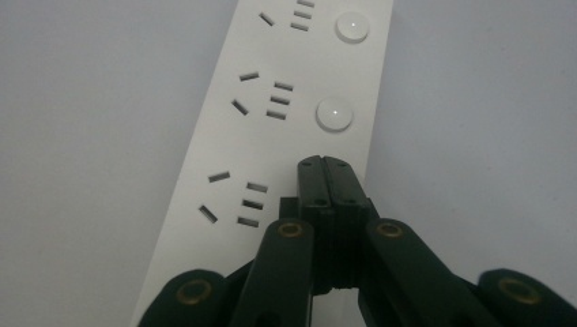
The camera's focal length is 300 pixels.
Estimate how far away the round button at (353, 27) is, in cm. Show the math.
Real size ~ 1.5 cm
Endpoints: (336, 27), (369, 27)
Size in pixels = 369 - 336 = 33 px
Distance from the camera = focal length * real size / size in pixels = 300 * 1.5 / 33 = 13.6 cm
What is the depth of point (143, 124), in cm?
14.4
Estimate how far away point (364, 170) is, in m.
0.117
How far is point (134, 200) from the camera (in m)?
0.135
